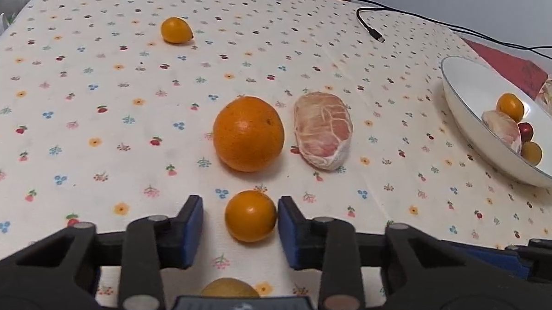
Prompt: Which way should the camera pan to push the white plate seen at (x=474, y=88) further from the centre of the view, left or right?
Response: left

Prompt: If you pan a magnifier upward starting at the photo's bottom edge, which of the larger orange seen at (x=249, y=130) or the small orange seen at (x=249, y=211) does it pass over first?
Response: the small orange

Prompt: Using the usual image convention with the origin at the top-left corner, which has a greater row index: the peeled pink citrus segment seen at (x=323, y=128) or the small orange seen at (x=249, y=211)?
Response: the small orange

